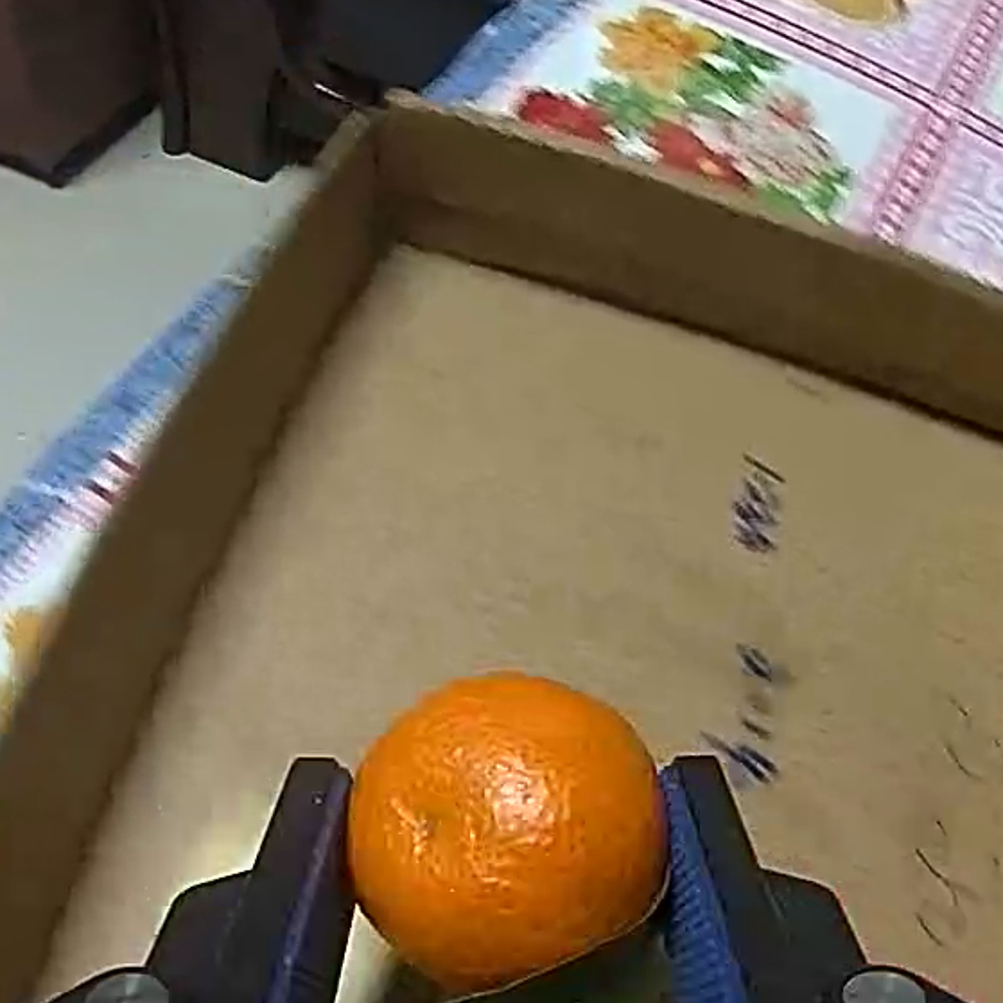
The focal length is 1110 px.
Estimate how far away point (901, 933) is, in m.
0.181
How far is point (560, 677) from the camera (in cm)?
20.2
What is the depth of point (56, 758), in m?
0.164
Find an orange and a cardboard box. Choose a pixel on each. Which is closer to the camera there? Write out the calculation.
Orange: at (501, 813), depth ≈ 10.4 cm
Cardboard box: at (849, 521), depth ≈ 22.9 cm
Compare the depths: 10.4 < 22.9
Answer: orange
